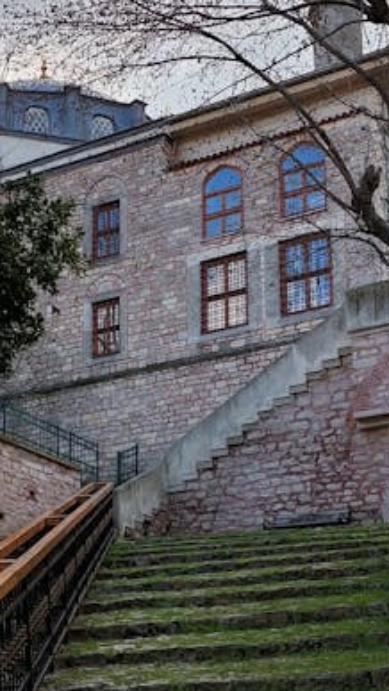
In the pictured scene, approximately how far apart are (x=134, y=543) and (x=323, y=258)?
9979mm

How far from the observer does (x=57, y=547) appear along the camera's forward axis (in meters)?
6.59

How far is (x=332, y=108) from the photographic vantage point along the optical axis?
19.6m

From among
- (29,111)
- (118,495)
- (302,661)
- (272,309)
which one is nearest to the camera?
(302,661)

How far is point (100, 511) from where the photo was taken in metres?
9.67

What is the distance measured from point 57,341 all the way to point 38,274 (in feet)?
28.6

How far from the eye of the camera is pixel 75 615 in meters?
7.12

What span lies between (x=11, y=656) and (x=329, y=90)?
1588cm

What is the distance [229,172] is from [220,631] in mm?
15305

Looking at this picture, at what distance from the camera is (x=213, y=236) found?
2064 cm

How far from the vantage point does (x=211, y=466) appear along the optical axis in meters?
14.5

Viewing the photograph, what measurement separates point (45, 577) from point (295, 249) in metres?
14.0

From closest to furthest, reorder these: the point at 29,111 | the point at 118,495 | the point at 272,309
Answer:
the point at 118,495
the point at 272,309
the point at 29,111

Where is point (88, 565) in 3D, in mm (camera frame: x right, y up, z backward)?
(-853, -1762, -8286)

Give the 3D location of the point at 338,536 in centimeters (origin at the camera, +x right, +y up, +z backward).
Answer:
(129, -171, -936)

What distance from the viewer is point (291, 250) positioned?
19.6 m

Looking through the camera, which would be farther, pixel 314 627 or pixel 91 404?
pixel 91 404

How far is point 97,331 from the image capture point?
21.5 meters

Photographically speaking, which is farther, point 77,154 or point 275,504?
point 77,154

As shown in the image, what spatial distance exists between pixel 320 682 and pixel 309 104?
1585 centimetres

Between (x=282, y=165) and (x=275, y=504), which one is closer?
(x=275, y=504)

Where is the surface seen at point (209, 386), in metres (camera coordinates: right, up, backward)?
(0.27, -0.77, -19.50)

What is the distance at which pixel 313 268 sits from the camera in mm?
19334
